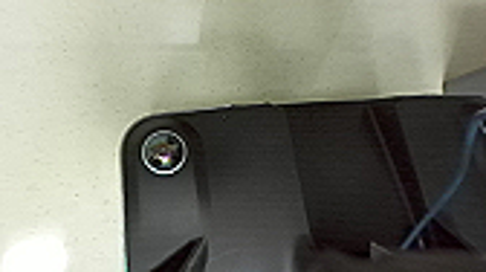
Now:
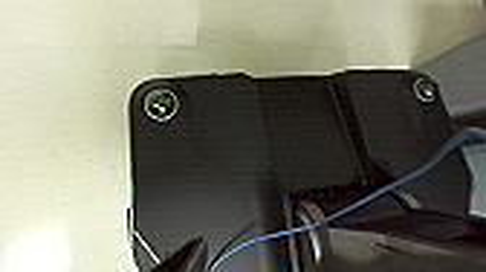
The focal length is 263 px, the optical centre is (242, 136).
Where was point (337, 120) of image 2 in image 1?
[382, 158]
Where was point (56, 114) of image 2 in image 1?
[35, 138]
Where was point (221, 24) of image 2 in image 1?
[231, 28]
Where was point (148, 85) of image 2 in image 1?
[147, 125]
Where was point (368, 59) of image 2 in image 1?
[398, 68]
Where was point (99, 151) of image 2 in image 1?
[88, 183]
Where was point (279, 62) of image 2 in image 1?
[298, 72]
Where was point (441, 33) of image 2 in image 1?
[476, 37]
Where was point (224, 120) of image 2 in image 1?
[246, 168]
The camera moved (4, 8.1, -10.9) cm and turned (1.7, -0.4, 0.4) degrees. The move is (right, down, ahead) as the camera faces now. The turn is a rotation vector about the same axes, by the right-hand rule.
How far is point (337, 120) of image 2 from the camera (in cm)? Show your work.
Match in image 1: (382, 158)
Lens distortion: small
Corrected for the turn = (382, 158) rotated by (-1.7, 0.4, -0.4) degrees = (385, 165)
Disparity in x = 385 - 337 = 48 px
Pixels from centre = 385 - 242 = 143 px
Depth = (focal length * move right - pixels from centre * move ahead) / disparity = (263 * 4 - 143 * (-10.9)) / 48 = (1052 - (-1558.7)) / 48 = 2610.7 / 48 = 54.4 cm
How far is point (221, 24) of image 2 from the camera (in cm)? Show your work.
Match in image 1: (231, 28)
Lens distortion: small
Corrected for the turn = (231, 28) rotated by (-1.7, 0.4, -0.4) degrees = (232, 37)
Disparity in y = 37 - 24 = 13 px
Pixels from centre = 37 - 136 = -99 px
Depth = (focal length * move down - pixels from centre * move ahead) / disparity = (263 * 8.1 - (-99) * (-10.9)) / 13 = (2130.3 - 1079.1) / 13 = 1051.2 / 13 = 80.9 cm
